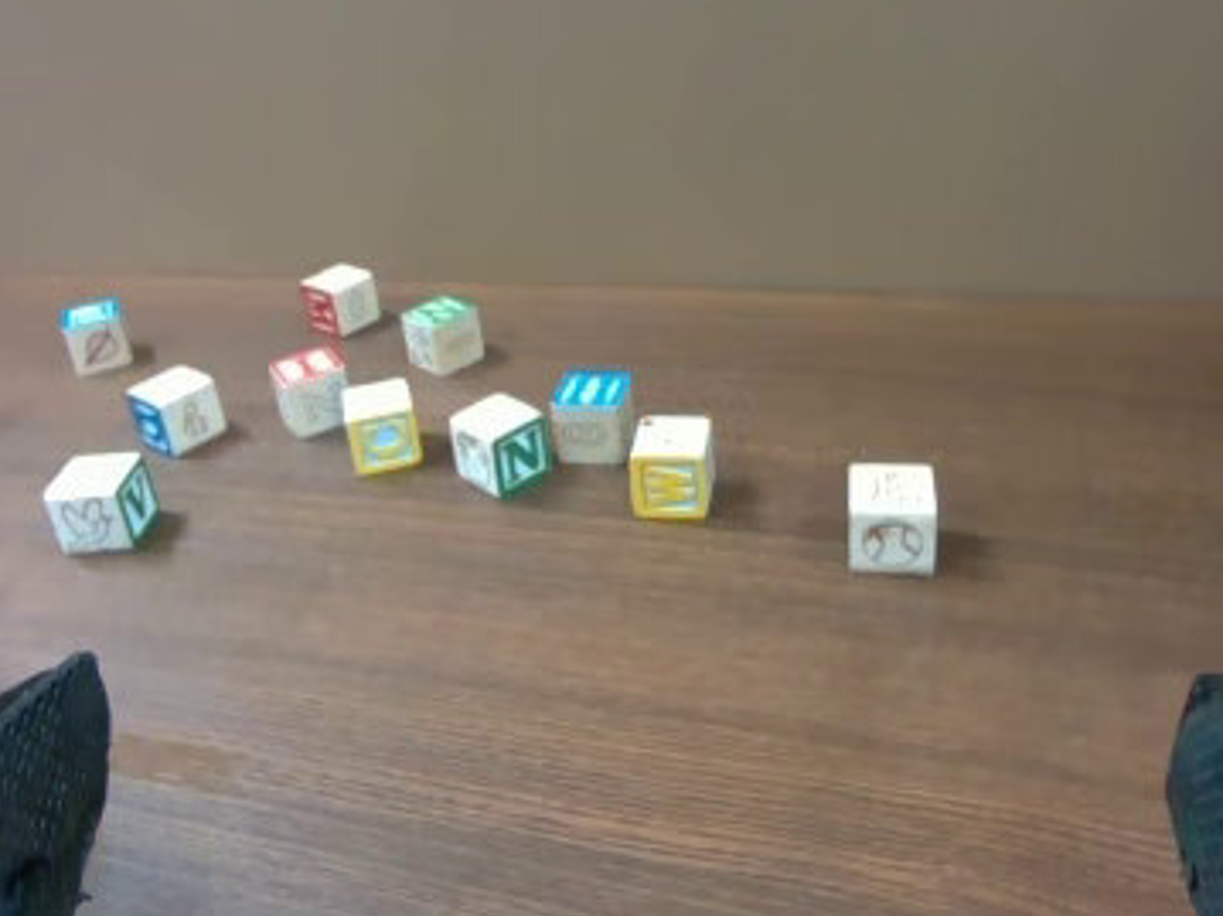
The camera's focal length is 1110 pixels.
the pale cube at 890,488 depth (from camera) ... 39.8 cm
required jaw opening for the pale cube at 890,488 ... 3.0 cm
